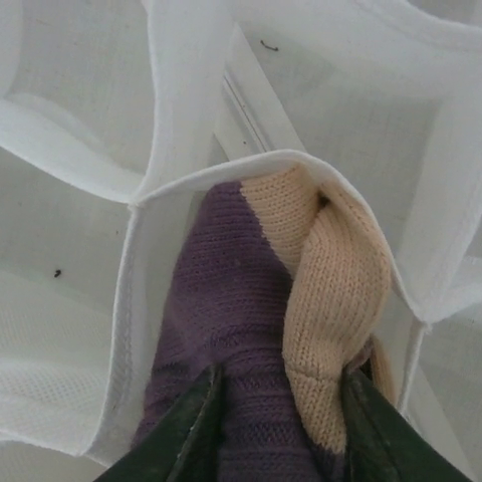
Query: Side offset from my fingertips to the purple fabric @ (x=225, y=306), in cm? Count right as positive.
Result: -1.2
